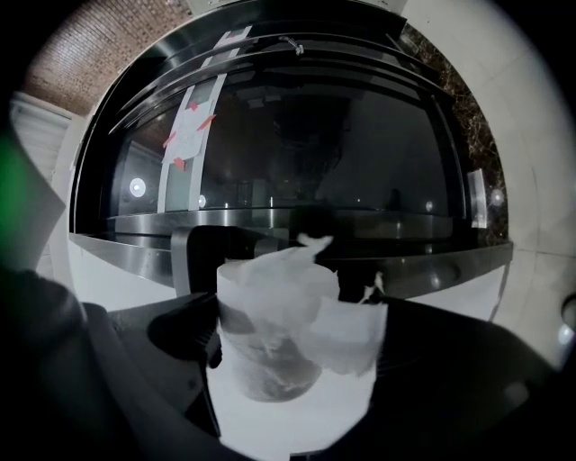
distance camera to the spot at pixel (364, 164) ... 380 mm
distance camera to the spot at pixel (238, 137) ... 412 mm
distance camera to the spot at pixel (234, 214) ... 412 mm
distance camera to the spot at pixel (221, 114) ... 414 mm
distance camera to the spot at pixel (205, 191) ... 427 mm
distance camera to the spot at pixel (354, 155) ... 382 mm
